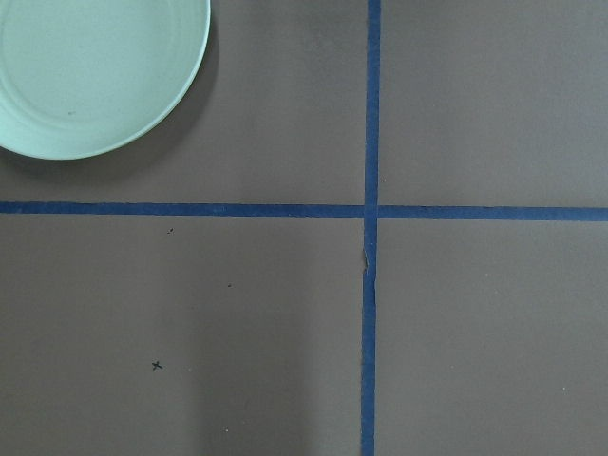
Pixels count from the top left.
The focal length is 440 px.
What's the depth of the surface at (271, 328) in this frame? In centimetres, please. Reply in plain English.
The depth of the surface at (271, 328) is 34 cm.

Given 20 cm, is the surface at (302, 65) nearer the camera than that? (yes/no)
No

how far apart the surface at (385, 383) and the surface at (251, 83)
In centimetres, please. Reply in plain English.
Going straight from the surface at (385, 383) to the surface at (251, 83) covers 26 cm.

